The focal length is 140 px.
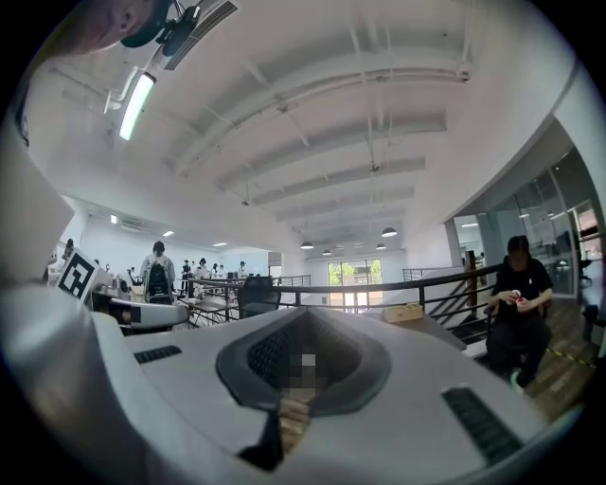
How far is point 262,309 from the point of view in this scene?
1.489 m

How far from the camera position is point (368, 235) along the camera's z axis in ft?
19.968

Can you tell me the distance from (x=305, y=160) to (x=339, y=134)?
3.581ft

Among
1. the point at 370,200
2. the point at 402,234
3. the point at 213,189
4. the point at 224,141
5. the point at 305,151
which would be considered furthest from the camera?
the point at 402,234

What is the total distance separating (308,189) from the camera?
14.104 feet

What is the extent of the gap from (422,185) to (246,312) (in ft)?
17.116

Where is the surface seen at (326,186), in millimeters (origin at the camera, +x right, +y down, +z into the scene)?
(539, -1551, 4088)

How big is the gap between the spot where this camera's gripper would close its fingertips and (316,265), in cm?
622.5

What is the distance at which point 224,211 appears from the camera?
3.956 m

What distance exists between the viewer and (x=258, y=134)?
2312 millimetres

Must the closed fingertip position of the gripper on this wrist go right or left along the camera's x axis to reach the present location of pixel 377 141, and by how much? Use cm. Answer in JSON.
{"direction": "right", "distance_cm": 149.4}

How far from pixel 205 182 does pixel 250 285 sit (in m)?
3.516

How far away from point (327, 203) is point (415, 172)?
3.217 metres

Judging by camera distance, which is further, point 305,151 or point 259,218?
point 259,218

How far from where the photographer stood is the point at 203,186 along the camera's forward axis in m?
3.278

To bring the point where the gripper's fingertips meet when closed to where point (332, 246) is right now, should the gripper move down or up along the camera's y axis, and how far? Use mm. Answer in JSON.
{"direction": "down", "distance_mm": 327}

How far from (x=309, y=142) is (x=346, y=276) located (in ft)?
16.640

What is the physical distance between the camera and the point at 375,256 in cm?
583.5

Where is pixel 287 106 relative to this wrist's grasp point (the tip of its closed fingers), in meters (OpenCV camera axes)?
(-0.298, -1.988, 1.540)

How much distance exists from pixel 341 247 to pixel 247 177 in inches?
179.78

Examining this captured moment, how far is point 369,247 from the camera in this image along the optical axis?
5.951 metres

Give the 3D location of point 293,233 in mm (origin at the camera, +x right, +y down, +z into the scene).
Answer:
(-724, -227, 6835)

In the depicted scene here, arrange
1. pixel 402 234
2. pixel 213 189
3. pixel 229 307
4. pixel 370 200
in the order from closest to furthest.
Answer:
1. pixel 229 307
2. pixel 213 189
3. pixel 370 200
4. pixel 402 234

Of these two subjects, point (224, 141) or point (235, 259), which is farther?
point (235, 259)

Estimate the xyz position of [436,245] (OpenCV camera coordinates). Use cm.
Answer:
(393.1, 23.6, 352.1)

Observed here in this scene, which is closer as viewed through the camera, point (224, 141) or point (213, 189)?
point (224, 141)

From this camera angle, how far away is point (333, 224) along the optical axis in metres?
6.084
